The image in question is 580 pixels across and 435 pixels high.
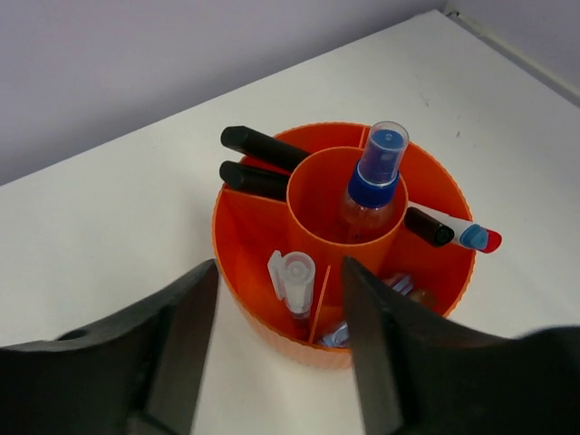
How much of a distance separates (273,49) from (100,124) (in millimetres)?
214

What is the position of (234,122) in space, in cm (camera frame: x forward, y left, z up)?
(37.4, 6.0, 10.2)

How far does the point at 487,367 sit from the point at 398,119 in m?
0.362

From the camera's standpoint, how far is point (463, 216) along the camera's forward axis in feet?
0.667

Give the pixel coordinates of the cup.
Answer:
(237, 263)

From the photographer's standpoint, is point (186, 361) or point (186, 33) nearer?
point (186, 361)

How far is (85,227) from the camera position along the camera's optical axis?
312 millimetres

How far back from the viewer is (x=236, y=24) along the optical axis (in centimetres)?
37.6

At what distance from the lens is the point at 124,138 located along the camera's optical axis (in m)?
0.367

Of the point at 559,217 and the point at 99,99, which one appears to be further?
the point at 99,99

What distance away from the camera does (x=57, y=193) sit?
0.332m

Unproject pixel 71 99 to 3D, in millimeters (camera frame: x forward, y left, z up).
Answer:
(347, 216, 118)

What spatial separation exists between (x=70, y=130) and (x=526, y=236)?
448 millimetres

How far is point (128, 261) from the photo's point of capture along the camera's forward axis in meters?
0.294

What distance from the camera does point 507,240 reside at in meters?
0.297

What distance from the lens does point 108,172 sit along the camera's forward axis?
1.127 ft

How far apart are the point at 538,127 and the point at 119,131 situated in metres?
0.450
